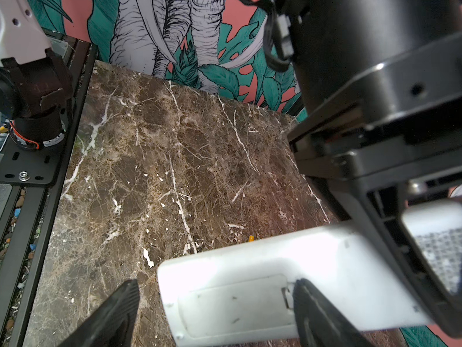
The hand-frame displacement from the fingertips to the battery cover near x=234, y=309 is 12 mm to the right, 15 mm down and 1 mm forward.
